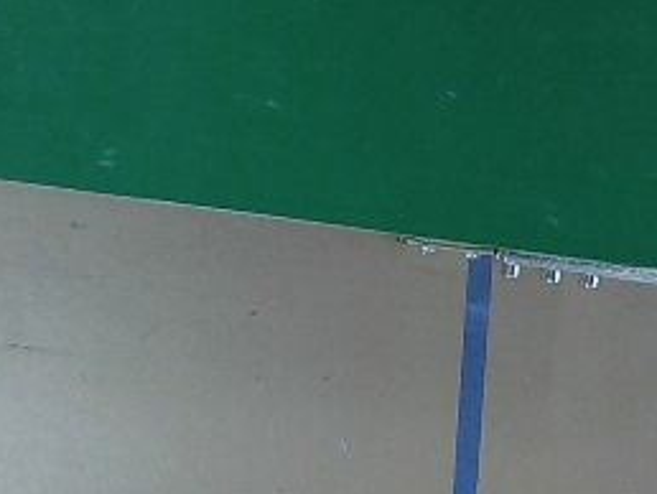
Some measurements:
camera to the spot at (635, 255) distance pls
roughly 41.4 centimeters
How far does the spot at (454, 24) lie from the point of view of this shot?
roughly 41.3 centimeters
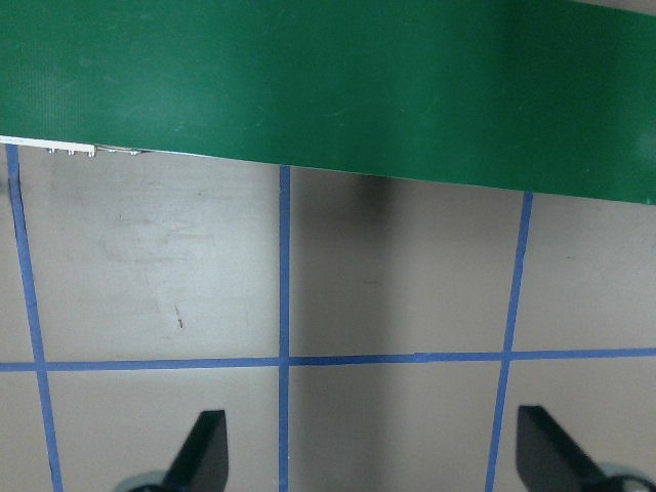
camera to the spot at (400, 465) distance pls
roughly 54.1 centimeters
How far does the spot at (481, 168) lie from the point of view of this shot?
roughly 39.0 centimeters
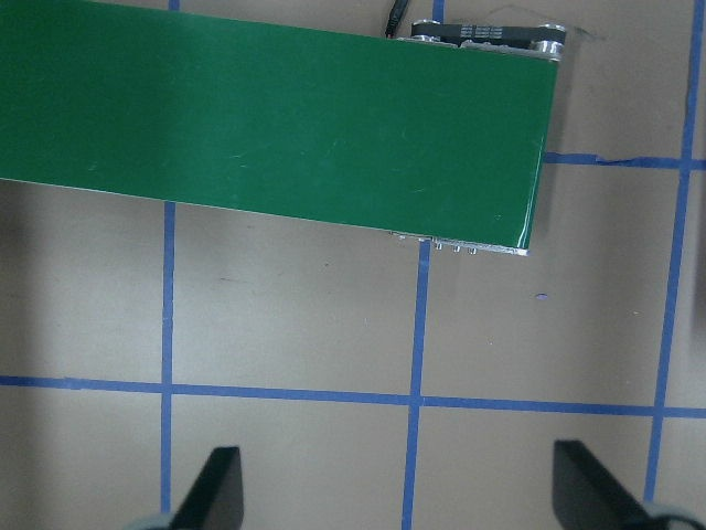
camera to the spot at (209, 25) distance pls
roughly 40.3 centimeters
How far does the spot at (362, 72) lie from the point of view of this shot?
roughly 40.5 centimeters
